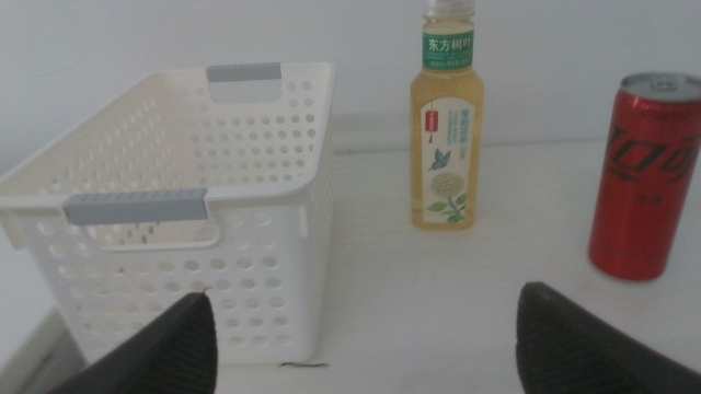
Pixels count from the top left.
How far from the tips of my gripper is the red can at (655, 118) (centimetres)? Return JSON.

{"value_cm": 28.4}

From the wrist camera view, is the bottle at (446, 85) on the gripper's left side? Return JSON.

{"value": false}

Forward distance along the gripper's axis, fingertips to the bottle at (446, 85) (centimetres)? Return JSON.

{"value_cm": 30.1}

